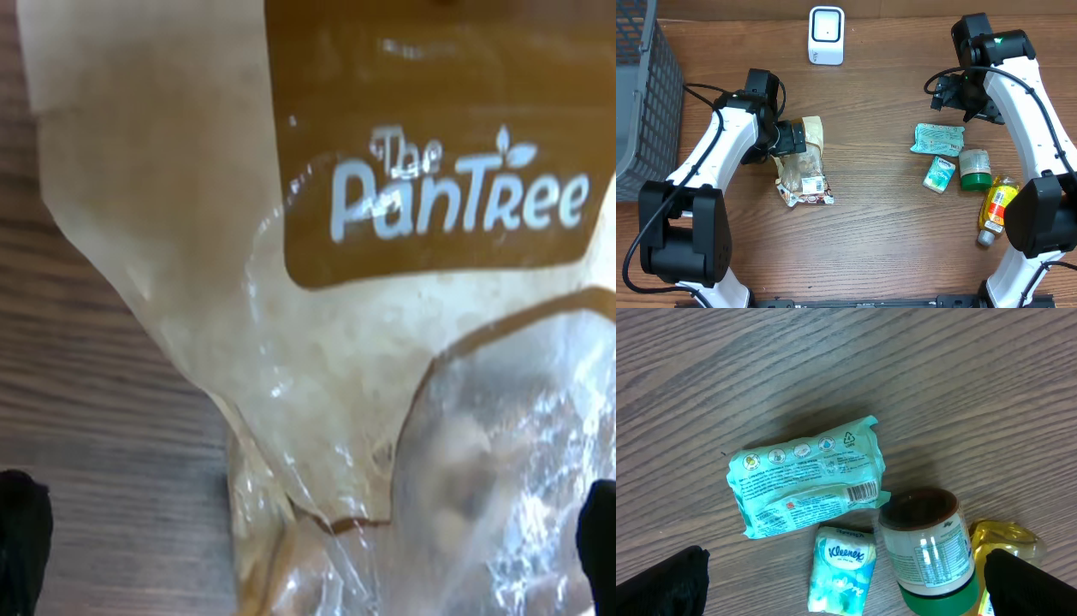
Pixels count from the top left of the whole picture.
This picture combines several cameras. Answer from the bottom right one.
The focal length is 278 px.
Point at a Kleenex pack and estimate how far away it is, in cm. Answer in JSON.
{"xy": [842, 581], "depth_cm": 23.7}
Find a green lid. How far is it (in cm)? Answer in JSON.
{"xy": [941, 601], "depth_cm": 20.7}
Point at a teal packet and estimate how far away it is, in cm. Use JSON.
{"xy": [807, 487], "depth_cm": 21.8}
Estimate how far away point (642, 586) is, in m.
0.066
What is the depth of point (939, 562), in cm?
19.6
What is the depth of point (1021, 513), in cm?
26.9
